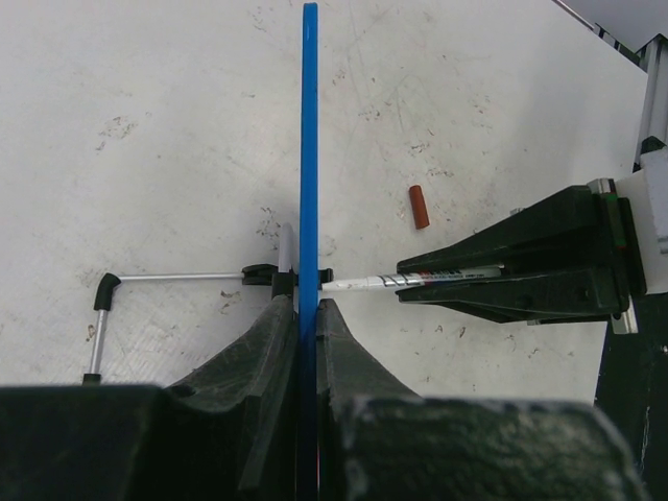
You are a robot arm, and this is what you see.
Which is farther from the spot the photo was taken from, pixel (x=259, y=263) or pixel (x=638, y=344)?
Pixel (x=638, y=344).
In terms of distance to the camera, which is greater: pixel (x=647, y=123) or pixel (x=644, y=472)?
Pixel (x=647, y=123).
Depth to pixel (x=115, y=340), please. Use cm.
30.3 cm.
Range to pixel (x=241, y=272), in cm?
34.8 cm.
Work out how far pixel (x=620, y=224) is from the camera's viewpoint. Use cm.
22.6 cm.
